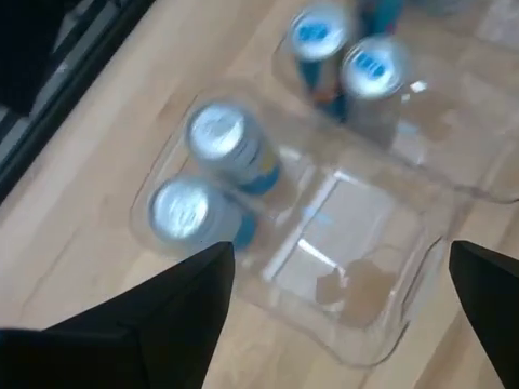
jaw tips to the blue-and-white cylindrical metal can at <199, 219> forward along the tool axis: 15.8 cm.
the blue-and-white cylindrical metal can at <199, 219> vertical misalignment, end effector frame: 5.6 cm down.
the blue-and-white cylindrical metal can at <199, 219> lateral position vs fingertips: 9.8 cm left.
